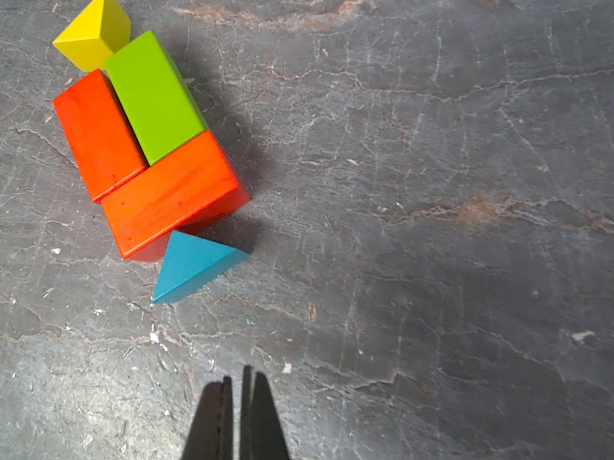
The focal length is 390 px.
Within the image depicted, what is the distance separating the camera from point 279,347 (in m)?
0.180

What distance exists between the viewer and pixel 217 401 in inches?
3.30

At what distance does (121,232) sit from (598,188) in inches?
7.91

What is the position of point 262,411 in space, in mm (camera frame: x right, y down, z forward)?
(-10, 34, 83)

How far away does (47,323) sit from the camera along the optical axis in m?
0.184

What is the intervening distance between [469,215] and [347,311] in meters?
0.065

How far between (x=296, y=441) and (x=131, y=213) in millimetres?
116

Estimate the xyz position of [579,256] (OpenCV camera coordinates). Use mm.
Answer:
(105, 9, 184)

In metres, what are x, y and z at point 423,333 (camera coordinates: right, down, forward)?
(0.046, 0.039, 0.180)

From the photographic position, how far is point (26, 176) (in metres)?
0.196

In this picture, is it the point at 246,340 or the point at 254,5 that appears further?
the point at 254,5

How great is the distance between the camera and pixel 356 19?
0.202 m

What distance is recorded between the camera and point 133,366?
18.0 centimetres

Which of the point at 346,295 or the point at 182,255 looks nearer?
the point at 182,255

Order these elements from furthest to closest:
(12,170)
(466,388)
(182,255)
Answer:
(12,170)
(466,388)
(182,255)

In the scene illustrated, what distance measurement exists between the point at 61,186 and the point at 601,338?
0.836ft

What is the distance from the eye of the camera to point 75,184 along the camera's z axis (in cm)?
19.5

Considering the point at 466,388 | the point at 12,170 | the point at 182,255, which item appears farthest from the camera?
the point at 12,170

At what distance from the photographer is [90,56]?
0.188m

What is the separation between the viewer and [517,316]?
0.593 ft

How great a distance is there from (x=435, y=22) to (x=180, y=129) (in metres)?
0.135

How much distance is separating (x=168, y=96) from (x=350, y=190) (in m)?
0.095

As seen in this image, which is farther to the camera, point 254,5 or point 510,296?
point 254,5
